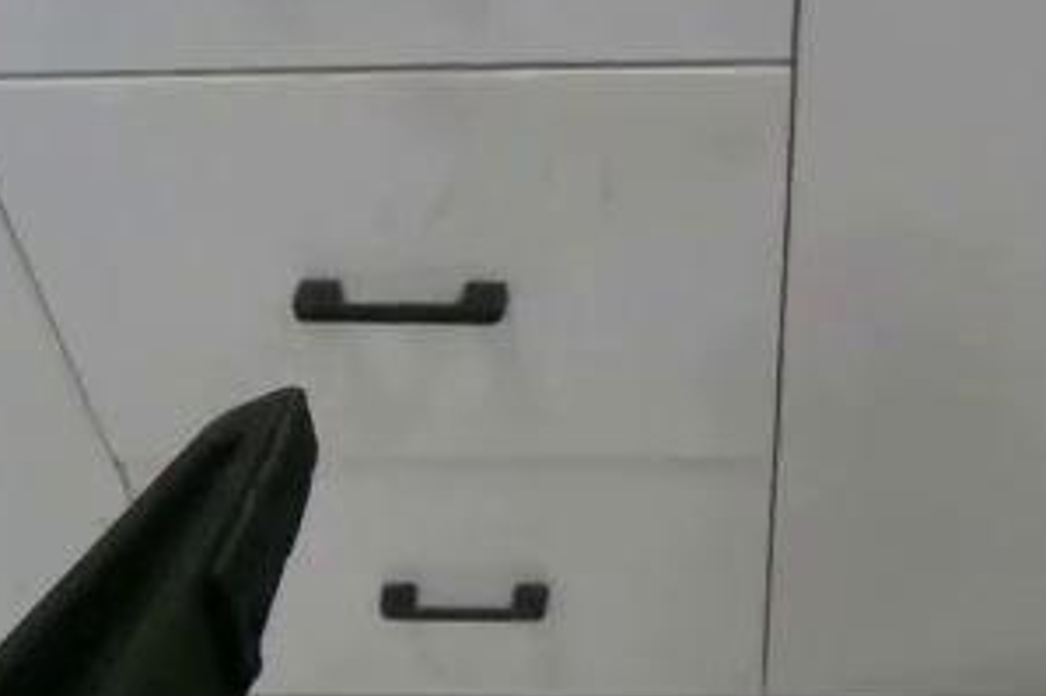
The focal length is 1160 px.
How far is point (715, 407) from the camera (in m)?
0.607
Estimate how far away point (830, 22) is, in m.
0.478
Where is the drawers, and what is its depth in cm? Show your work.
Position in the image: (400, 264)
Edge pixels: (43, 280), (778, 266)
Span in pixels = sqrt((778 - 43)^2 + (280 - 266)^2) = 735 px
Real span: about 36.3 cm
Depth = focal length * real span / span in pixels = 1160 * 36.3 / 735 = 57.3 cm
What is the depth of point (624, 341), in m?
0.582
